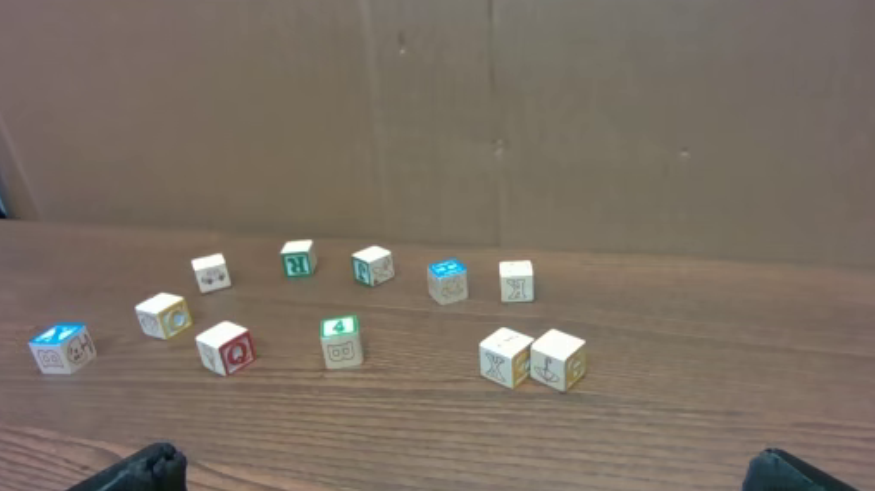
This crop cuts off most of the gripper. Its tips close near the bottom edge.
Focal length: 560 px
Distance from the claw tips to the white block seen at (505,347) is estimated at 31.5 cm.
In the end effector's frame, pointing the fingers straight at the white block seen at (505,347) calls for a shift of 1.7 cm right and 14.6 cm down.
